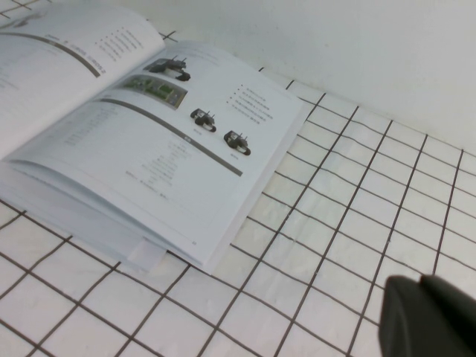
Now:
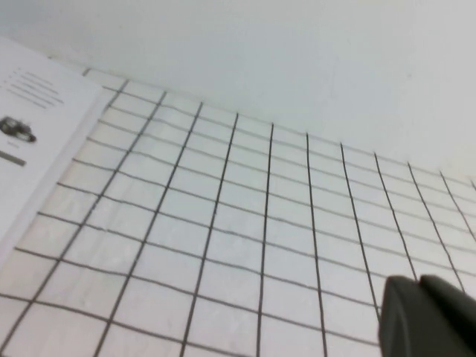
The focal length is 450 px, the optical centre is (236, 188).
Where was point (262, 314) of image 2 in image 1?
hidden
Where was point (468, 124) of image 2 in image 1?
out of view
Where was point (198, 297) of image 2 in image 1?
[363, 318]
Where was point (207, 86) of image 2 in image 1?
[400, 106]
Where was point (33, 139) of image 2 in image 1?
[248, 152]
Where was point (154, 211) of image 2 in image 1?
[334, 229]
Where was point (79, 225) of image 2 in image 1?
[275, 232]
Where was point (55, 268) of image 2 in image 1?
[256, 267]
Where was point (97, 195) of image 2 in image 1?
[290, 208]
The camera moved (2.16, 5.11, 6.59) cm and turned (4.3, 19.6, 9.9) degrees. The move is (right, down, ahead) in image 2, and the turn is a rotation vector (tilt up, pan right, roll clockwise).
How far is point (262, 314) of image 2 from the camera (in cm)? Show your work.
Match in image 1: hidden, so can't triangulate
Depth ≈ 32.6 cm
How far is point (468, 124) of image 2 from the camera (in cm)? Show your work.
Match in image 1: out of view, so can't triangulate
Depth ≈ 57.4 cm
